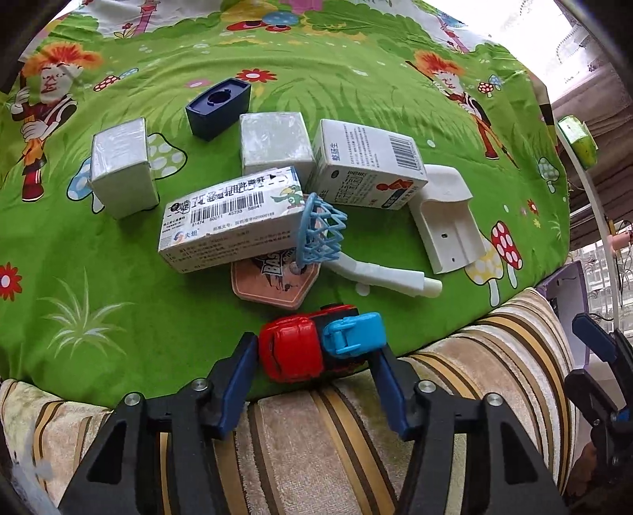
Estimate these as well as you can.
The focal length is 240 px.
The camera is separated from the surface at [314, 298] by 14.0 centimeters.
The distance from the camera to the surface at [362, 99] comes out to 19.6 centimeters.
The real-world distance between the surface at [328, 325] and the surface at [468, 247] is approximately 15.0 centimeters.
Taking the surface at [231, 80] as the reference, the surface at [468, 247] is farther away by 3.7 centimeters.
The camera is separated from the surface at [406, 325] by 15.0 centimeters.
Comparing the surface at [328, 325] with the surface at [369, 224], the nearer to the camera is the surface at [328, 325].
